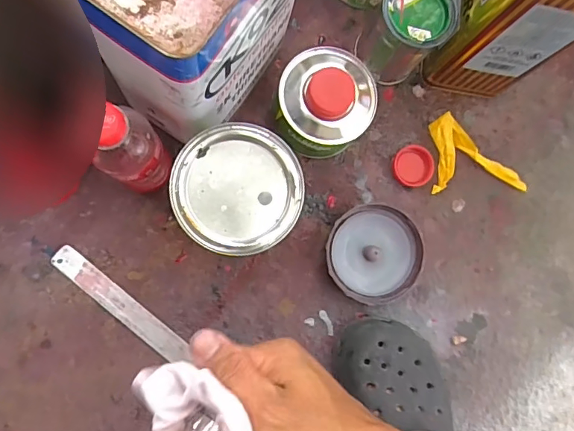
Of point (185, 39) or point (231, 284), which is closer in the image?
point (185, 39)

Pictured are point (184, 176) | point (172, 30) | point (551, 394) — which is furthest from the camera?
point (551, 394)

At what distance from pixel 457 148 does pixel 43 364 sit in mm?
510

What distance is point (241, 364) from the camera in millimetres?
287

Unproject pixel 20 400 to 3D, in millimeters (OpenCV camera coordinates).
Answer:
(-267, 185, 478)

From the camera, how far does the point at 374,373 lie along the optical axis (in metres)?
0.481

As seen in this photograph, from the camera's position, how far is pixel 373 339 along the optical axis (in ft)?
1.594

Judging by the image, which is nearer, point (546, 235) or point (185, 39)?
point (185, 39)

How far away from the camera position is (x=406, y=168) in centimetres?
55.6

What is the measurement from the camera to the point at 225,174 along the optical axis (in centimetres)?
40.7

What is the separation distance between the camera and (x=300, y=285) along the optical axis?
0.529m

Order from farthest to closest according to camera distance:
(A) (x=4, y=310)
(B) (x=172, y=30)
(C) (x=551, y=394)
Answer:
(C) (x=551, y=394)
(A) (x=4, y=310)
(B) (x=172, y=30)

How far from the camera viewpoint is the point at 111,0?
0.920ft

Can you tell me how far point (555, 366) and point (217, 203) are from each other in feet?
1.449

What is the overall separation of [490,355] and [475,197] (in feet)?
0.600

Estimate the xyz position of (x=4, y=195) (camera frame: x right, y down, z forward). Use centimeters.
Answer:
(-28.8, -2.0, 48.6)

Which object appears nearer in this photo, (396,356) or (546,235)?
(396,356)

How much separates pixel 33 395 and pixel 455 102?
56.7 centimetres

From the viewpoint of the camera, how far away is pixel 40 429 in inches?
18.75

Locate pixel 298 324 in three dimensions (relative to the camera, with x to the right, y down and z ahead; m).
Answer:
(0.013, 0.120, 0.525)

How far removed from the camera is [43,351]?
0.484m

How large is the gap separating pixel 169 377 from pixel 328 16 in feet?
1.501

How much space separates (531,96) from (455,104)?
0.110m
